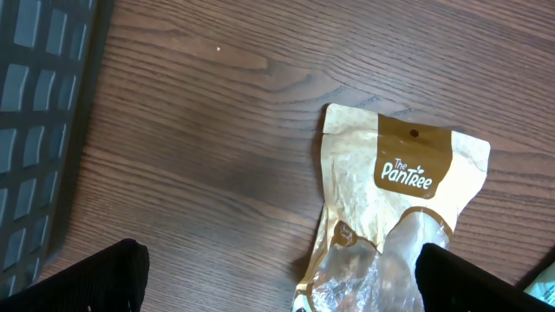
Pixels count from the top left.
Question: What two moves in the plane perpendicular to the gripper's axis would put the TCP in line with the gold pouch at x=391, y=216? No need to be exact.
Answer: 0.09 meters right, 0.07 meters down.

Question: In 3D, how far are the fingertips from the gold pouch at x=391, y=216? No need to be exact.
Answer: 0.16 meters.

